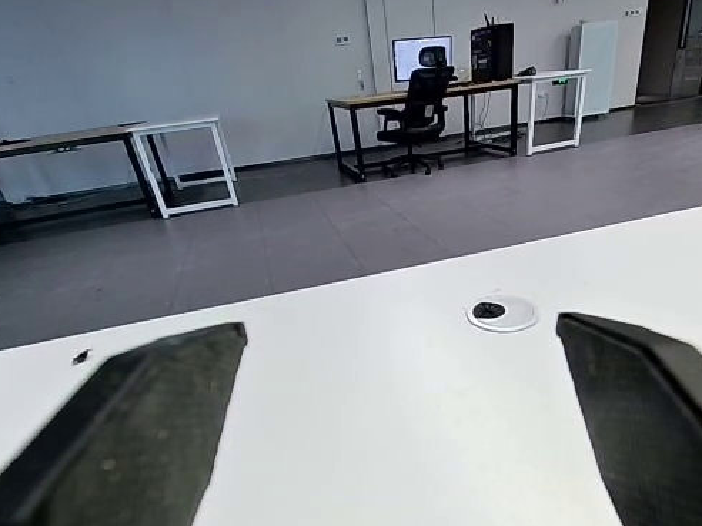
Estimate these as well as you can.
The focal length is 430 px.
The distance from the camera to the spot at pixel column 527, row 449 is 24.2 centimetres.
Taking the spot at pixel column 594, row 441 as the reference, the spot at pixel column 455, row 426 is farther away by 19.2 centimetres.
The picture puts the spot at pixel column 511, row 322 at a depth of 37.2 centimetres.
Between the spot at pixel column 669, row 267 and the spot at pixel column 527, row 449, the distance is 30.7 centimetres.
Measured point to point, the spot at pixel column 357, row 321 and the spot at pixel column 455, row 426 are 15.7 centimetres apart.
